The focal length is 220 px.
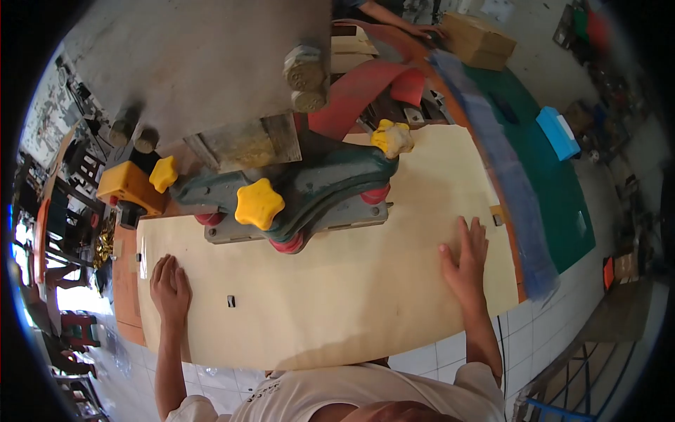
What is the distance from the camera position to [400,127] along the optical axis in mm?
172

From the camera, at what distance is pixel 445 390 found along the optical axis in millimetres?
198

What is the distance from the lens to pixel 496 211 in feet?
1.404

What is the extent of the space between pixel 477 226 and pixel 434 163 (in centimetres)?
16.9

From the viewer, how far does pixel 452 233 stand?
410mm

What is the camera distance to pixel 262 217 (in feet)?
0.453

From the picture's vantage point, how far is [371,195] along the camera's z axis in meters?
0.259

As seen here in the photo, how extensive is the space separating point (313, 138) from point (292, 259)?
0.231 metres

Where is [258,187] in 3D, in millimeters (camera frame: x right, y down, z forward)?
(-62, -21, 142)

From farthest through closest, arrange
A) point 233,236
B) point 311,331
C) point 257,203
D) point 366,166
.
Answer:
point 311,331 > point 233,236 > point 366,166 > point 257,203

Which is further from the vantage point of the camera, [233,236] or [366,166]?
[233,236]

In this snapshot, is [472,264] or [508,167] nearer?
[472,264]

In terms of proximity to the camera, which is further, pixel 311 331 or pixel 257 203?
pixel 311 331

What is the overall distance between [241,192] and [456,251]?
1.236ft

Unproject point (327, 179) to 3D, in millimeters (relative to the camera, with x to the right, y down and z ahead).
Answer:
(-18, -34, 196)

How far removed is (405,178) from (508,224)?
28.2 cm

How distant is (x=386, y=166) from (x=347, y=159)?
0.038 metres

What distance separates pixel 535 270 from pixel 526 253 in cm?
5.7

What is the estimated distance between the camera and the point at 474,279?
0.334 m

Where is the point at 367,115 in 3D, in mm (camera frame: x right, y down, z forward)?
(46, -231, 455)

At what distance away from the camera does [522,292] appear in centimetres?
36.4

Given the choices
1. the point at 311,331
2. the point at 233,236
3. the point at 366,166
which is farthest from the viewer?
the point at 311,331

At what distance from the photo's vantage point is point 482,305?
1.071 ft
